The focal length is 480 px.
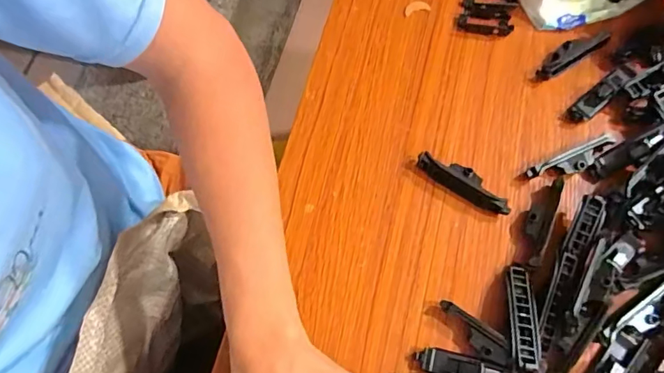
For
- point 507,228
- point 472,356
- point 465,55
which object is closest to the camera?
point 472,356

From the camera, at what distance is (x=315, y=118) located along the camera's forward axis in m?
0.421

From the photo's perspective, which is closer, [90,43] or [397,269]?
[90,43]

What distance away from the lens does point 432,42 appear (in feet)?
1.491

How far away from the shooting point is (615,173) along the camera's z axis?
39.5 centimetres

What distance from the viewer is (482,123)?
0.420 meters

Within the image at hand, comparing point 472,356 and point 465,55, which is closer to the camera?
point 472,356

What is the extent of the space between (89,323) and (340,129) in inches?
10.12

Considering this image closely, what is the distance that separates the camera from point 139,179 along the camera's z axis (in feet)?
1.587

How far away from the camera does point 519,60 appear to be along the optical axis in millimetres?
441

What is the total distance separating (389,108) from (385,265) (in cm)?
14.2

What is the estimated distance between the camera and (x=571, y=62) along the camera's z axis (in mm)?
430

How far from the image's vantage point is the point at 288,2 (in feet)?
4.375

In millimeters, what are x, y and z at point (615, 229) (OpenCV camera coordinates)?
(215, 33, 362)

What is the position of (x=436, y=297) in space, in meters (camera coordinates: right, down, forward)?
(0.079, 0.084, 0.362)

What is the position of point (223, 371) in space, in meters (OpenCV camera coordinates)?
(-0.078, 0.132, 0.341)

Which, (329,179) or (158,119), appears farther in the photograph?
(158,119)

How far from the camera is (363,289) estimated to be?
365 mm

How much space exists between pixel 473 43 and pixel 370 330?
0.917ft

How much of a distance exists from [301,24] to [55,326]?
1040 mm

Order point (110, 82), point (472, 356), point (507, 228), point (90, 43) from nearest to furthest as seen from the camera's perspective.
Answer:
1. point (90, 43)
2. point (472, 356)
3. point (507, 228)
4. point (110, 82)

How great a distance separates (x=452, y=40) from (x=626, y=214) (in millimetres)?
214

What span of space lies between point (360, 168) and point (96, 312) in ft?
0.799
